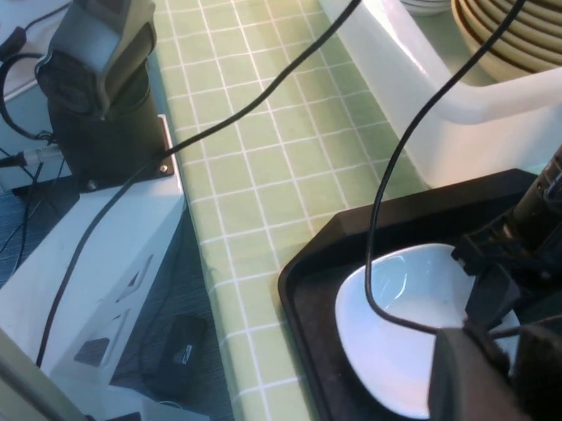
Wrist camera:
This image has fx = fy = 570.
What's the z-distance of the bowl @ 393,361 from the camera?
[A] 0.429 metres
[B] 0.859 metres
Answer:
A
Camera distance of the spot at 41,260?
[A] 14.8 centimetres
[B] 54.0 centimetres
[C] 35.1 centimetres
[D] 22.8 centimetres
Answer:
B
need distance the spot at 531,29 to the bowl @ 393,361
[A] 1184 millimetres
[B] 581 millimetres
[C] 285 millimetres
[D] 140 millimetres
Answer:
C
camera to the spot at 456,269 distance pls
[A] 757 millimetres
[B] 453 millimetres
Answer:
B
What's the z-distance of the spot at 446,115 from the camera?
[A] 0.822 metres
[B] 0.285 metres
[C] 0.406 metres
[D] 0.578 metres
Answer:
C
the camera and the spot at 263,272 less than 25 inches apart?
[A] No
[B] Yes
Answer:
B
